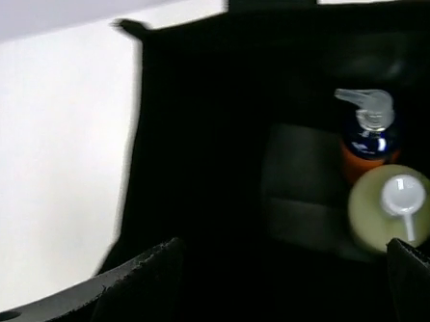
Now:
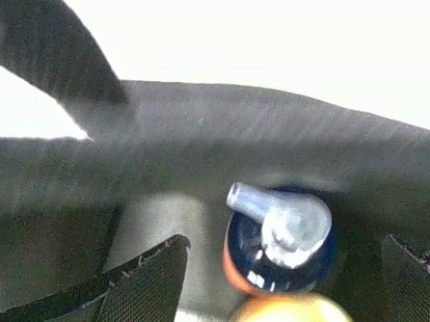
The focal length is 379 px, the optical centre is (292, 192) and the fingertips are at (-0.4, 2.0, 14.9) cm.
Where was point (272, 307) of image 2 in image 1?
[373, 169]
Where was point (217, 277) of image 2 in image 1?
[338, 182]
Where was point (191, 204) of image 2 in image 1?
[316, 139]
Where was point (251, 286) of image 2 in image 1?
[358, 157]
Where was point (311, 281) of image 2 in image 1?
[394, 144]
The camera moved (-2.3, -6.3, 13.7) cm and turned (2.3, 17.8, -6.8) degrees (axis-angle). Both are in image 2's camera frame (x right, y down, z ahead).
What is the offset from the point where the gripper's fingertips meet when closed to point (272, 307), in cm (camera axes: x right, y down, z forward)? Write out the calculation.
In image 1: (373, 169)
Lens distortion: small
With the camera's turn undone = (373, 169) rotated by (-2.3, -17.8, 6.8) degrees = (255, 187)
Parallax in y = 187 − 307 = -120 px
Pixels from centre = 187 − 192 = -5 px
Depth = (focal length × move down − pixels from centre × move ahead) / parallax = (379 × (-6.3) − (-5) × 13.7) / (-120) = (-2387.7 − (-68.5)) / (-120) = -2319.2 / (-120) = 19.3 cm
Right of the camera = (x − centre x) × depth / focal length = (272 − 292) × 19.3 / 379 = -1.0 cm
Down from the camera = (y − centre y) × depth / focal length = (307 − 192) × 19.3 / 379 = 5.9 cm
From the fingertips = (right, down, depth) − fingertips = (-1.0, 5.9, 19.3) − (-0.4, 2.0, 14.9) = (-0.6, 3.9, 4.4) cm
Between the fingers? no
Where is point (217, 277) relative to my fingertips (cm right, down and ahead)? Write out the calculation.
In image 1: (338, 182)
Lens distortion: small
With the camera's turn undone = (338, 182) rotated by (-2.3, -17.8, 6.8) degrees = (219, 196)
Parallax in y = 196 − 277 = -81 px
Pixels from centre = 196 − 192 = 4 px
Depth = (focal length × move down − pixels from centre × move ahead) / parallax = (379 × (-6.3) − 4 × 13.7) / (-81) = (-2387.7 − 54.8) / (-81) = -2442.5 / (-81) = 30.2 cm
Right of the camera = (x − centre x) × depth / focal length = (217 − 292) × 30.2 / 379 = -6.0 cm
Down from the camera = (y − centre y) × depth / focal length = (277 − 192) × 30.2 / 379 = 6.8 cm
From the fingertips = (right, down, depth) − fingertips = (-6.0, 6.8, 30.2) − (-0.4, 2.0, 14.9) = (-5.6, 4.8, 15.3) cm
Between the fingers? no
